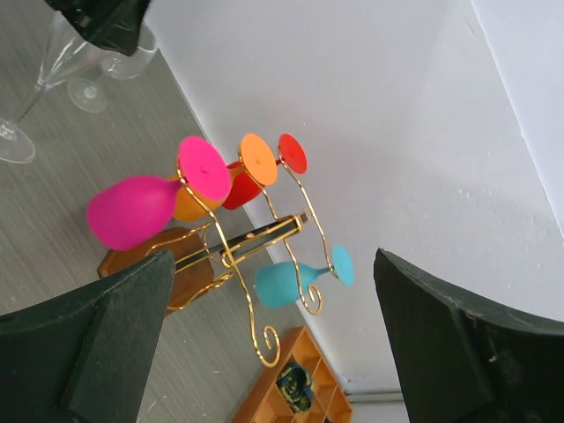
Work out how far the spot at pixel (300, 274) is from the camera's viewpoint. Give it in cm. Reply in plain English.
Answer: Along the camera's viewing axis, the spot at pixel (300, 274) is 60.7 cm out.
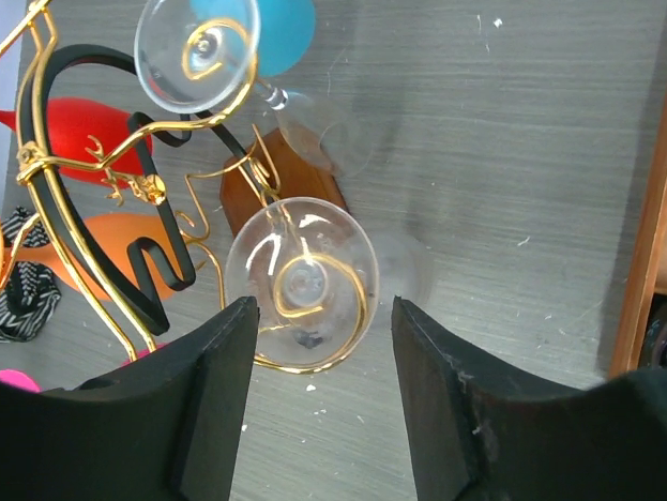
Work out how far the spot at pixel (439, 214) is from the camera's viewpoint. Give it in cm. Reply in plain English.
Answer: Along the camera's viewing axis, the spot at pixel (439, 214) is 42.2 cm out.
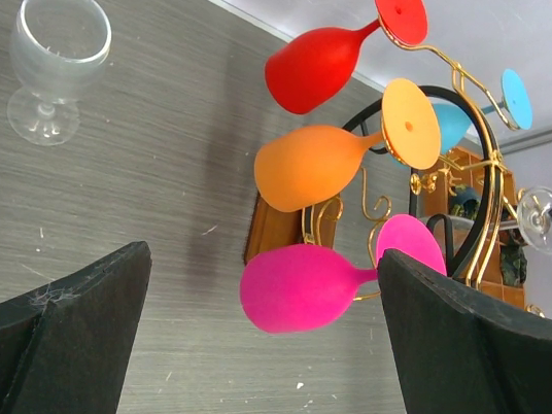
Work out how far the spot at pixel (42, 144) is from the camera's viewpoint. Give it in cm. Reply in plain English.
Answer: Along the camera's viewing axis, the spot at pixel (42, 144) is 41.6 cm out.
